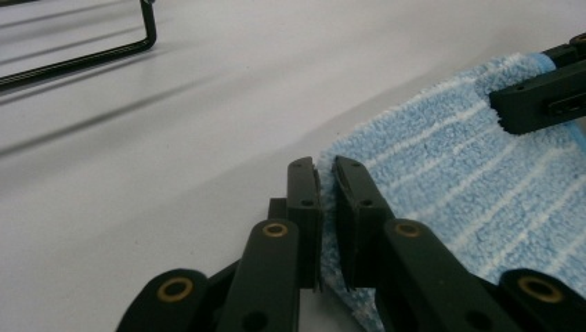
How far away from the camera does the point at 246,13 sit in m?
0.158

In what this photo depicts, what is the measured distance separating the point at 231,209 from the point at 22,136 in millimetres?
76

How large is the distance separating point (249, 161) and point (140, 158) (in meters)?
0.040

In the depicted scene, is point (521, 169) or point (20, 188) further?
point (521, 169)

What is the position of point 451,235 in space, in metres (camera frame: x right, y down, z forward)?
(0.054, 0.024, 0.100)

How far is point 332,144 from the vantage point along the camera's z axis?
0.106 m

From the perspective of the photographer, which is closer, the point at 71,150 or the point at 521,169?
the point at 71,150

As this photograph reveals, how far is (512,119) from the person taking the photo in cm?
13.2

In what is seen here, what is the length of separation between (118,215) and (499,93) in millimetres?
160

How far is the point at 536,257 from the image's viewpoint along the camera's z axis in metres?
0.106

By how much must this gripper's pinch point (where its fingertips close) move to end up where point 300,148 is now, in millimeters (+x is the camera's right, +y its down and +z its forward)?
(-7, -14, 15)

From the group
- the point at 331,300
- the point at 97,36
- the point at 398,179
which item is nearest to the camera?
the point at 331,300

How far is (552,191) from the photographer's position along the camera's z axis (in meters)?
0.132

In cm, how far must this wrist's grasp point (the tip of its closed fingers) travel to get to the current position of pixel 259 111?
4.4

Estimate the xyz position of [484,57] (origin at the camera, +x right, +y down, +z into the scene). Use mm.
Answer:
(126, -71, 194)

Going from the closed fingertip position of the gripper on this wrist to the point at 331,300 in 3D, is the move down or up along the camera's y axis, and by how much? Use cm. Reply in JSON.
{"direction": "down", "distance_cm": 3.2}

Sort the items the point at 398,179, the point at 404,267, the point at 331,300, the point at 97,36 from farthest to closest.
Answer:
the point at 97,36 > the point at 398,179 > the point at 331,300 > the point at 404,267

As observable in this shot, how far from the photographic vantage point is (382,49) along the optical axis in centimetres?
17.1

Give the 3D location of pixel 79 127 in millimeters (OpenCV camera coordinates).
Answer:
(-78, -14, 108)

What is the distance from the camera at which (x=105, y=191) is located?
10.1 centimetres

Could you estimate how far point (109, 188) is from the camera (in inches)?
4.00

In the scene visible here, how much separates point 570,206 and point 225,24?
179 mm

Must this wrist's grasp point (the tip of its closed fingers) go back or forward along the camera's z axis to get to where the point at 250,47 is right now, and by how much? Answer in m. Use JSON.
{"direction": "forward", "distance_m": 0.035}

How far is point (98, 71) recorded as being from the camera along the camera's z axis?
12.1 cm

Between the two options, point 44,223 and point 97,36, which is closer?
point 44,223

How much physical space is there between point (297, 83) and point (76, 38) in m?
0.097

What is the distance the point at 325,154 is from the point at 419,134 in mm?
45
